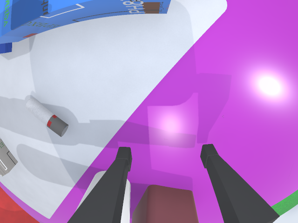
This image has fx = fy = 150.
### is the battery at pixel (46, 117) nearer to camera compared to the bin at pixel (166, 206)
Yes.

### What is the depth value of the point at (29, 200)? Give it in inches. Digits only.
9.3

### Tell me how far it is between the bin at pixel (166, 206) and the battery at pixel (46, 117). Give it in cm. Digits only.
15.3

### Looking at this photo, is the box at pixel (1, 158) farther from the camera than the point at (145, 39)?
Yes.

